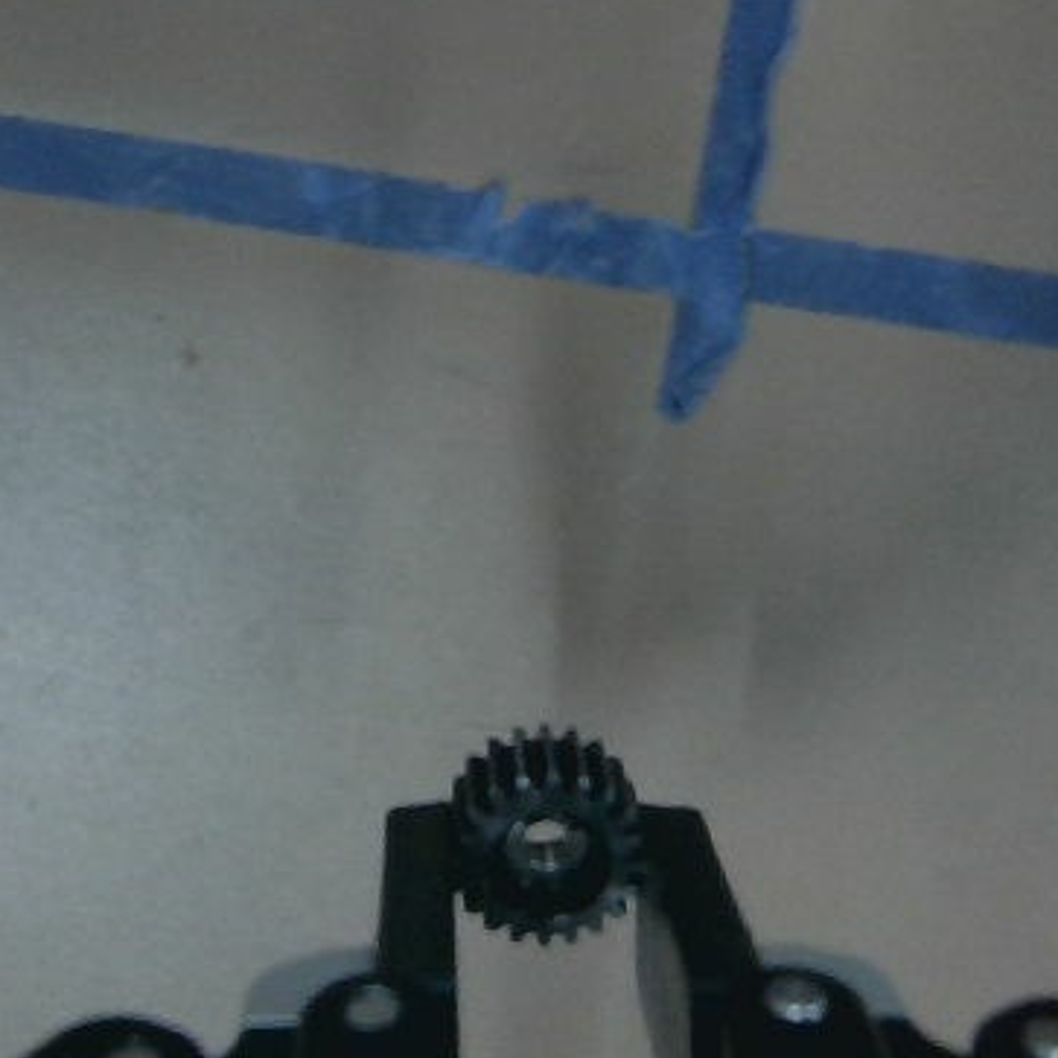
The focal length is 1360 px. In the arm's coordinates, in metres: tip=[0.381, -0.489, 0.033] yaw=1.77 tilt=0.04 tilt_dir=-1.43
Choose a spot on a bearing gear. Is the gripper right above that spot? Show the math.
Bearing gear: at (531, 832)
Spot straight below the gripper: (542, 893)
Gap right in the image ~ -0.001 m
Gap up in the image ~ 0.008 m
Image right, in the arm's axes = (cos(yaw), sin(yaw)) = (cos(1.77), sin(1.77)) = (-0.198, 0.980)
Image up, in the arm's axes = (-sin(yaw), cos(yaw)) = (-0.980, -0.198)
Move = gap right * image right + gap up * image up = -0.001 * (-0.198, 0.980) + 0.008 * (-0.980, -0.198) = (-0.008, -0.003) m
New position = tip + move = (0.381, -0.489) + (-0.008, -0.003) = (0.373, -0.492) m
Length of the move = sqrt((-0.008)**2 + (-0.003)**2) = 0.009 m
Lined up (within 0.02 m)? 0.009 < 0.02, so yes
